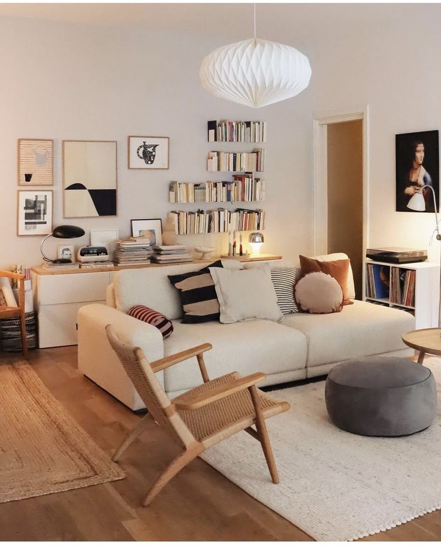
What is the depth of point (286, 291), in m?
5.012
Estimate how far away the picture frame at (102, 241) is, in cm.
625.0
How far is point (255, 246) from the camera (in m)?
6.871
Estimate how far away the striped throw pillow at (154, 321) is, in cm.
417.6
